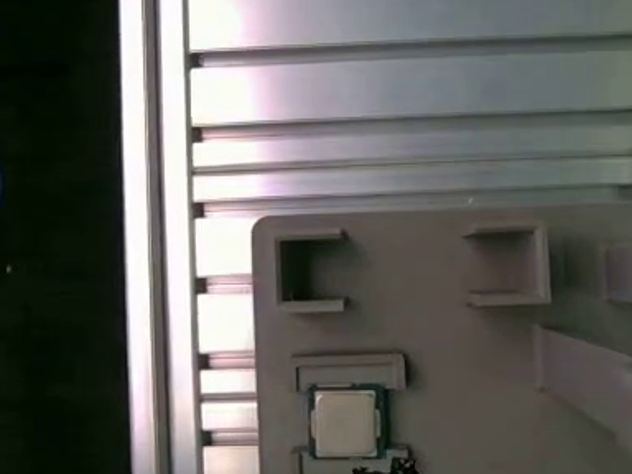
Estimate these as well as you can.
1. does pixel x=216, y=460 exceed 53 cm in distance from the camera
Return JSON.
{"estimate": false}
2. Estimate the camera's range to the tray located at x=481, y=385. Report lengths in centimetres. Return JSON.
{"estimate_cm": 32.6}
3. Can you see whether the cpu located at x=344, y=420 or pixel x=69, y=369 is farther from the camera? Return JSON.
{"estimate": "pixel x=69, y=369"}
4. What is the distance between the tray located at x=481, y=385 and pixel x=468, y=283, measured point to point (centimetres)? Return JSON.
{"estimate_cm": 5.2}
